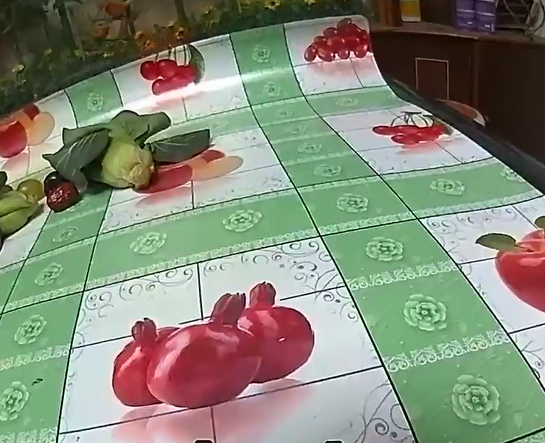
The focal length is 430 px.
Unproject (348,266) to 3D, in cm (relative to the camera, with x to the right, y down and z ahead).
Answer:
(3.7, 2.2, 21.2)

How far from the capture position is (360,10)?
47.82 inches

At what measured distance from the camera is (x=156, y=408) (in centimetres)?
15.3

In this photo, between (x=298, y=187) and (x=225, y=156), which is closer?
(x=298, y=187)

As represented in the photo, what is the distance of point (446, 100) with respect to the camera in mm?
1227

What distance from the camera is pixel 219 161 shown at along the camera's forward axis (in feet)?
1.168

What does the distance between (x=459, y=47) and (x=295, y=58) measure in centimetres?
92.5

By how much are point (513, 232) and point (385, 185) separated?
0.090 metres

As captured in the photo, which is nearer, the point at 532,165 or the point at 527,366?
the point at 527,366

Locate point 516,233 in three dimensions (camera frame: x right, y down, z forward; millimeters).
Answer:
(138, -2, 221)

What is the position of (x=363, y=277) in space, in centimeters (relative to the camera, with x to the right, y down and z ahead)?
(4.4, 2.6, 20.3)

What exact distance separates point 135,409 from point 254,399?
0.049 m

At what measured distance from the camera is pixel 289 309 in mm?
192

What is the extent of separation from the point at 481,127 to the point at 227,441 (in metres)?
0.330

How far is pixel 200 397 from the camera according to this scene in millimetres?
156

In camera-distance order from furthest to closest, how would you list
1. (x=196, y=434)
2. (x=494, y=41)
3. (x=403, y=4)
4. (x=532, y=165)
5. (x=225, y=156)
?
(x=403, y=4)
(x=494, y=41)
(x=225, y=156)
(x=532, y=165)
(x=196, y=434)

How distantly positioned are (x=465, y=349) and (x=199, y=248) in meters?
0.153

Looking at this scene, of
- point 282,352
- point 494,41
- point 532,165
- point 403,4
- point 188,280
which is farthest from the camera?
point 403,4

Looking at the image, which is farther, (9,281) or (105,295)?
(9,281)

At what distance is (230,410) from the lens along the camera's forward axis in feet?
0.489

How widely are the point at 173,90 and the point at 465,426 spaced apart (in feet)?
1.478

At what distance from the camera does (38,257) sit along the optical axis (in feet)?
0.903

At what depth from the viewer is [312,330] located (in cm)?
17.9
